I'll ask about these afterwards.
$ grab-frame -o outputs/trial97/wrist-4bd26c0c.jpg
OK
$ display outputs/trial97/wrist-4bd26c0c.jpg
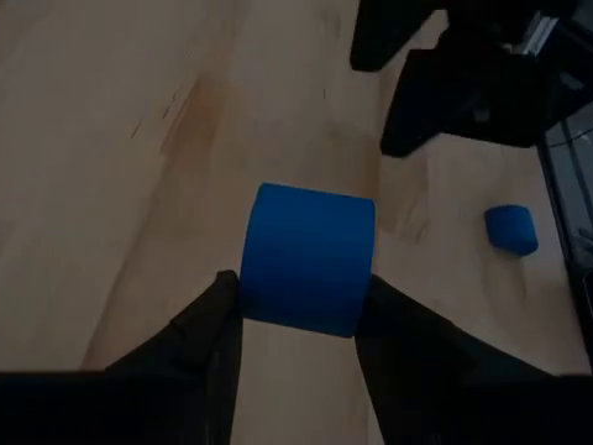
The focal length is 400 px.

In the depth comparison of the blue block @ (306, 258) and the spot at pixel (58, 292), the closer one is the blue block @ (306, 258).
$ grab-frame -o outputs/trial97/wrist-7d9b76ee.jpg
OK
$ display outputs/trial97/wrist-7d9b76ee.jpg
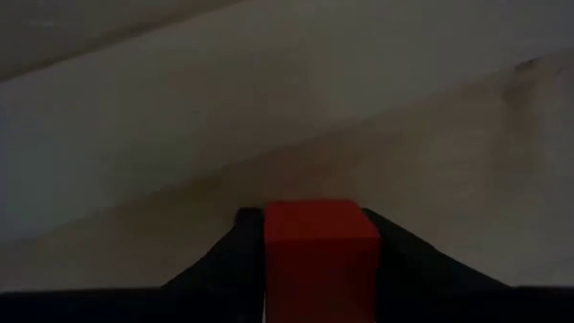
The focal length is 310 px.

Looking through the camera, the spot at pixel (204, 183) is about 3.9 inches away.
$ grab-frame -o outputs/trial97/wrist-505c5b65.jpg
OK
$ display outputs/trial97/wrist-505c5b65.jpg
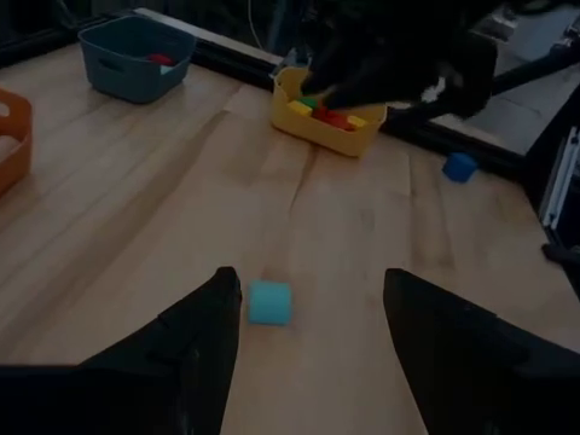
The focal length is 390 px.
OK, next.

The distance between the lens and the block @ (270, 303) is 11.4 inches.
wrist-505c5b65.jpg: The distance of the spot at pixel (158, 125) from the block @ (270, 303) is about 11.1 inches.
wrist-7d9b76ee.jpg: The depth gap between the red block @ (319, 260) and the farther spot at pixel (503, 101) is 0.9 inches.
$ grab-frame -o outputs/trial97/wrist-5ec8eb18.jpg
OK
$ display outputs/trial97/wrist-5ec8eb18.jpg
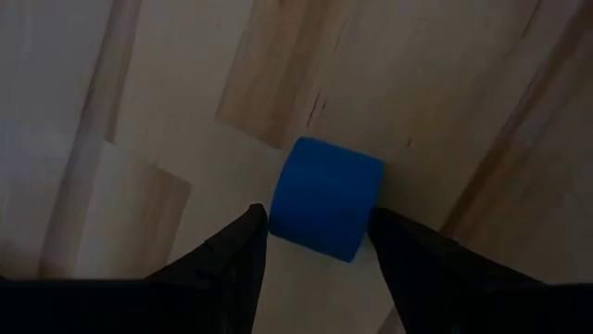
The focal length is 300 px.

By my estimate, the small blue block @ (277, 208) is 3.5 inches from the camera.
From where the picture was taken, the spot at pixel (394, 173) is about 3.8 inches away.
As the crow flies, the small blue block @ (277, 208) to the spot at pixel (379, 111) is 1.7 inches.
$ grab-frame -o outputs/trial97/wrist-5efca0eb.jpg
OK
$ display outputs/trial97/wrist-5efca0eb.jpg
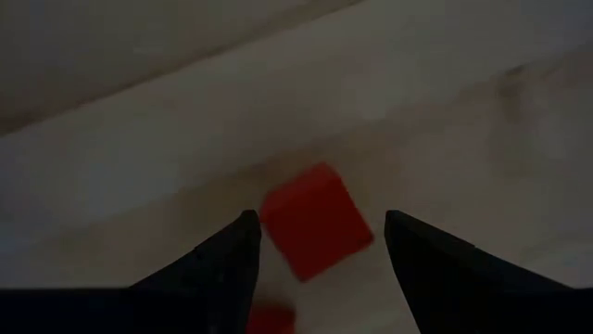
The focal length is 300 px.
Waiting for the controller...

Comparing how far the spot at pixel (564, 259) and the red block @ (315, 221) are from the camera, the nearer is the red block @ (315, 221).
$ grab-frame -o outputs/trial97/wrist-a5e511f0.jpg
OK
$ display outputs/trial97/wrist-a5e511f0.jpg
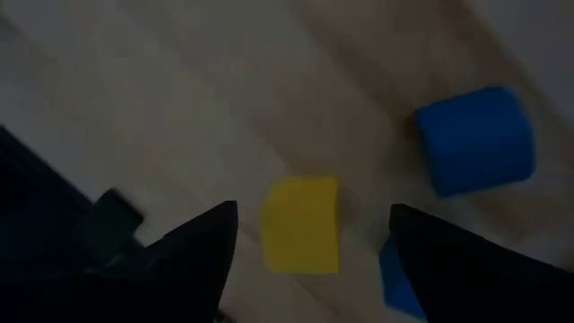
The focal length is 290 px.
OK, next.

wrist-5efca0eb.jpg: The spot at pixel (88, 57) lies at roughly 4.6 inches from the camera.
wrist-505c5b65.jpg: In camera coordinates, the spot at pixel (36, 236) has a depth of 11.6 inches.
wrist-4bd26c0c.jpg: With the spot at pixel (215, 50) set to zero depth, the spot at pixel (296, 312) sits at -6.7 inches.
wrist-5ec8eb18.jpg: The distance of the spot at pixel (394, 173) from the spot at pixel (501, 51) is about 1.8 inches.
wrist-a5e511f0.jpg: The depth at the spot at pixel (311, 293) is 6.7 inches.
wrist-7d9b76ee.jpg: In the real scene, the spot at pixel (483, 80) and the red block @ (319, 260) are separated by 3.0 inches, point to point.
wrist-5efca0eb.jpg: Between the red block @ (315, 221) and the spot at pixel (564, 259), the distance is 4.8 inches.
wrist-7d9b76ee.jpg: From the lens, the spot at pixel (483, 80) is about 3.9 inches away.
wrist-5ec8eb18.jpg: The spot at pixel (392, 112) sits 3.7 inches from the camera.
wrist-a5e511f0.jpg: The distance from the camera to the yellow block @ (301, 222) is 4.6 inches.
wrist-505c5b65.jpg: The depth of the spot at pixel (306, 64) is 27.0 inches.
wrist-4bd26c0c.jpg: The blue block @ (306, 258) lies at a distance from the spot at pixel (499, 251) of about 10.7 inches.
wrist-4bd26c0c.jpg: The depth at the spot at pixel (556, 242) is 14.2 inches.
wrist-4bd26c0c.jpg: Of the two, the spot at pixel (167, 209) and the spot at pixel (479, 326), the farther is the spot at pixel (479, 326).
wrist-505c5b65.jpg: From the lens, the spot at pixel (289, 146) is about 20.1 inches away.
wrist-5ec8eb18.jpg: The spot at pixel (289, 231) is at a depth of 3.6 inches.
